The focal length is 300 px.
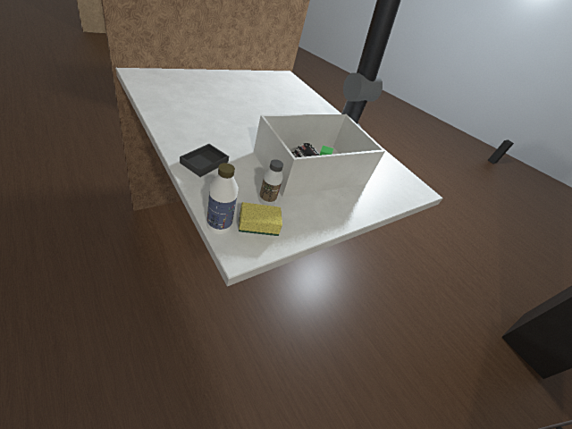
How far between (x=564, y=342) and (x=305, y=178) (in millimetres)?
1447

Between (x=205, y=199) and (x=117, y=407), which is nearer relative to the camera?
(x=205, y=199)

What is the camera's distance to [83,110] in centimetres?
201.8

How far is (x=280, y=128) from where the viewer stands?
86.7cm

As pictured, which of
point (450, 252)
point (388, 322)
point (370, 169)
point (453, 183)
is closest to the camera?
point (370, 169)

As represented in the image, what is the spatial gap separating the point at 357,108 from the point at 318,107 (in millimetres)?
240

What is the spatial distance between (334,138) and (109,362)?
109.3 cm

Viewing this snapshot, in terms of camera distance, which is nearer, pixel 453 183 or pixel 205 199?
pixel 205 199

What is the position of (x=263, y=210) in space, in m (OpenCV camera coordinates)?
(-0.051, -0.009, 0.676)

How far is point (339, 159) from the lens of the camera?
2.546 ft

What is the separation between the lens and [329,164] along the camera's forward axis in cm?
77.1

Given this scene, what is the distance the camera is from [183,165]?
0.774m

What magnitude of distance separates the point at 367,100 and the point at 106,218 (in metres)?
1.294

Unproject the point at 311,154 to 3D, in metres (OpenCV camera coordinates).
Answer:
(0.071, -0.168, 0.838)

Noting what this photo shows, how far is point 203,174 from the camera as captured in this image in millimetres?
763

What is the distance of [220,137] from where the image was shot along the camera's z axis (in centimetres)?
90.7

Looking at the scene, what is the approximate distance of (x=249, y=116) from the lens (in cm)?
104.0

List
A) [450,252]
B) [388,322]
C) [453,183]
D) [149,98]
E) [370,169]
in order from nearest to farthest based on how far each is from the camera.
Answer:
[370,169] → [149,98] → [388,322] → [450,252] → [453,183]

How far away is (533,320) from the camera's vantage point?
1.397 meters

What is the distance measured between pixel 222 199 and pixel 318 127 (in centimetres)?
48.4

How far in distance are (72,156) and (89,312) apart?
99.6 cm

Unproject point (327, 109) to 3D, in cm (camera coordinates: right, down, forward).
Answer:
(17.1, -43.3, 123.9)

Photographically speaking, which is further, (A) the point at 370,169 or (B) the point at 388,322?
(B) the point at 388,322
